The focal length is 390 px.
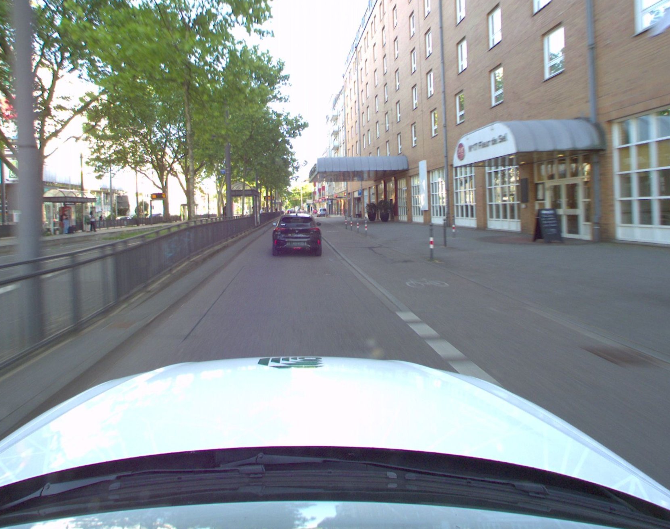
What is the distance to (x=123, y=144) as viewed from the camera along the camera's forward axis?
47.0 metres

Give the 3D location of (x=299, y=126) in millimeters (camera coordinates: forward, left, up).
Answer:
(21330, 2104, 7769)

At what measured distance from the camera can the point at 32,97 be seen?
144 inches

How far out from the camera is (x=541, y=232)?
1443 cm

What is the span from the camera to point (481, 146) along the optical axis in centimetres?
1470

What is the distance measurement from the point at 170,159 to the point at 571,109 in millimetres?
47398

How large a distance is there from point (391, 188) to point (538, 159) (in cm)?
2215

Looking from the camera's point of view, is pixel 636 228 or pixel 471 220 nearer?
pixel 636 228

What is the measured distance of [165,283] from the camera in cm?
699

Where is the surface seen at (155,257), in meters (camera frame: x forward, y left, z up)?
(6.83, 3.32, 0.11)

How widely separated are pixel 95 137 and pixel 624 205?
41.1 metres

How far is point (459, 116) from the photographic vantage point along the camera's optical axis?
22.8m

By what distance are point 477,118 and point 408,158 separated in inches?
450

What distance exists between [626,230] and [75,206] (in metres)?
32.8

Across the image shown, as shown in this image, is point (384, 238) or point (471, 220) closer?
point (384, 238)

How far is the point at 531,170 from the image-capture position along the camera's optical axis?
55.2 ft

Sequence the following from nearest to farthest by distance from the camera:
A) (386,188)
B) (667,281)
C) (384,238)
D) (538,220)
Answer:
(667,281)
(538,220)
(384,238)
(386,188)

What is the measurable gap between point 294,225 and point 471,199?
1343 cm

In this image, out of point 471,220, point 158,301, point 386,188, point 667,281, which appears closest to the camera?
point 158,301

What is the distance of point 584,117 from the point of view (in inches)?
530

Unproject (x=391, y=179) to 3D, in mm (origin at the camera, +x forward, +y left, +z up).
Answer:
(37224, -5083, 8062)

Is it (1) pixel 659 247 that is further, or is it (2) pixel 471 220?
(2) pixel 471 220

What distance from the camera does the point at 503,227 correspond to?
774 inches
